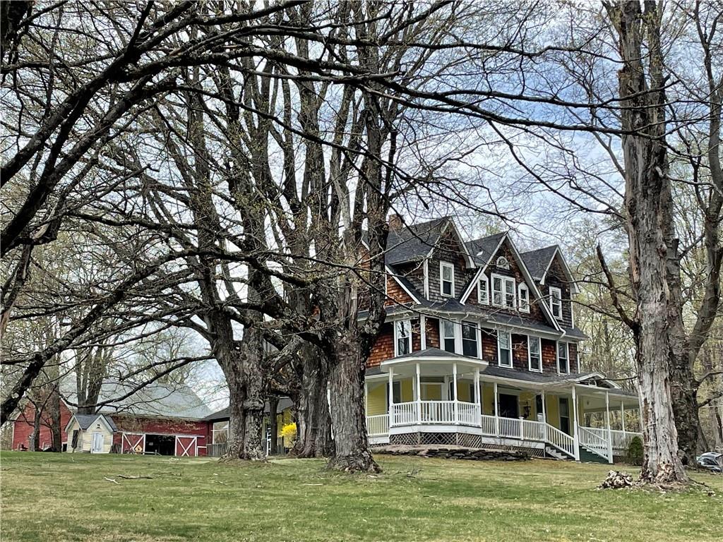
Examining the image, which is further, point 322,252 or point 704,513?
point 322,252

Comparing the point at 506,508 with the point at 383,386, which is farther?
the point at 383,386

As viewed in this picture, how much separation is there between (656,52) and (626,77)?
55 cm

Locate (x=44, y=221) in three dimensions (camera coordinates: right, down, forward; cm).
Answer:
(-244, -38, 564)

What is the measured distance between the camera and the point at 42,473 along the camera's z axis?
14305mm

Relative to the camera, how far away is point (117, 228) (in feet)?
34.6

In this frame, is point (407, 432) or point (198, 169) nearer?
point (198, 169)

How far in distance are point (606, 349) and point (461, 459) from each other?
2137 cm

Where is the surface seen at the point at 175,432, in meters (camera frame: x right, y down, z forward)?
(-11.81, 10.24, 46.44)

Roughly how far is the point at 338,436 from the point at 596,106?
10.7m

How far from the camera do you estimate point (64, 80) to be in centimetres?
670

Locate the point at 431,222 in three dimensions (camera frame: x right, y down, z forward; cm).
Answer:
(101, -70, 1063)

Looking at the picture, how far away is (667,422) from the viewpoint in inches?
463

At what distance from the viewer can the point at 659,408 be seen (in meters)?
11.8

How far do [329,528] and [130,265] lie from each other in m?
3.84

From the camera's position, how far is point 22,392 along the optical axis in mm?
5660

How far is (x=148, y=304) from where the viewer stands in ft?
39.8

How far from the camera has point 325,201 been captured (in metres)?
15.3

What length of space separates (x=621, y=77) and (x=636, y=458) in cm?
2031

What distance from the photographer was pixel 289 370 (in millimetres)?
28594

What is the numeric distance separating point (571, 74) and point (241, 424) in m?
13.0

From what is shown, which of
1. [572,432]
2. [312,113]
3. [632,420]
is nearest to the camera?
[312,113]

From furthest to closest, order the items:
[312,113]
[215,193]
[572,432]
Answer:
[572,432] > [312,113] > [215,193]
